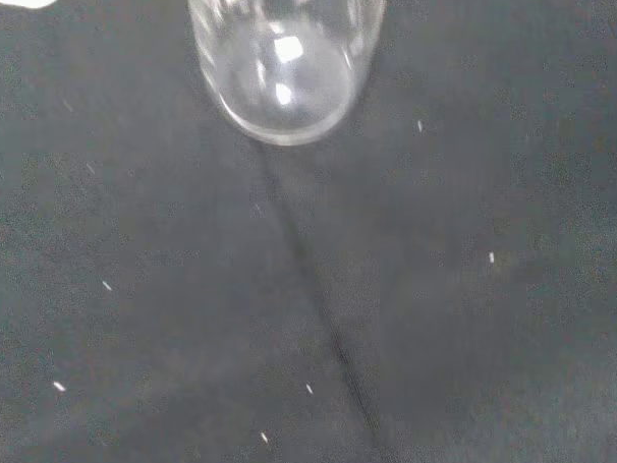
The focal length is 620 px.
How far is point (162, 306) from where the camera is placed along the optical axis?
21.6 cm

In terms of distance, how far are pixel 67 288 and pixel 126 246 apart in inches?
0.94

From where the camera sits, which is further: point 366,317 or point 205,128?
point 205,128

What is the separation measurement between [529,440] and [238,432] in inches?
3.76

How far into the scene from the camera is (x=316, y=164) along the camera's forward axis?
0.240m

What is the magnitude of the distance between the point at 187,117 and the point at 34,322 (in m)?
0.094

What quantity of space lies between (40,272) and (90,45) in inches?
3.83

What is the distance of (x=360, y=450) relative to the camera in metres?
0.201

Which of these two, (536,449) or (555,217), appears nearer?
(536,449)

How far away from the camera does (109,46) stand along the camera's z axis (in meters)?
0.256

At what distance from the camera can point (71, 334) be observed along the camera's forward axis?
21.1cm

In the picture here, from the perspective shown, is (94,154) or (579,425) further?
(94,154)

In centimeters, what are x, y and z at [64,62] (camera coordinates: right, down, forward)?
(-9.7, -6.8, 25.2)

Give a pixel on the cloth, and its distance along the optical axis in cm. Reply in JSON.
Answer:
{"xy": [315, 326], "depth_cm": 21.6}

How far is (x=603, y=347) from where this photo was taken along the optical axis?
21.8 cm

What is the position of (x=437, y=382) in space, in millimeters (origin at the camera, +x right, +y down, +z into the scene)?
(44, 51, 211)

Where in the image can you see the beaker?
(285, 66)

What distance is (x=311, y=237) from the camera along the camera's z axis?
229mm

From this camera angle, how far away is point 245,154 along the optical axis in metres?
0.241
